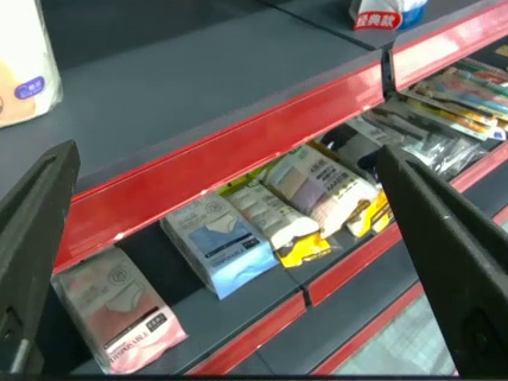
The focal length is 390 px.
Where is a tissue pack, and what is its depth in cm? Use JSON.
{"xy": [227, 251], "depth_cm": 64.9}
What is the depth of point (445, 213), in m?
0.10
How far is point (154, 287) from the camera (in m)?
0.65
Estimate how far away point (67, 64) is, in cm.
36.3
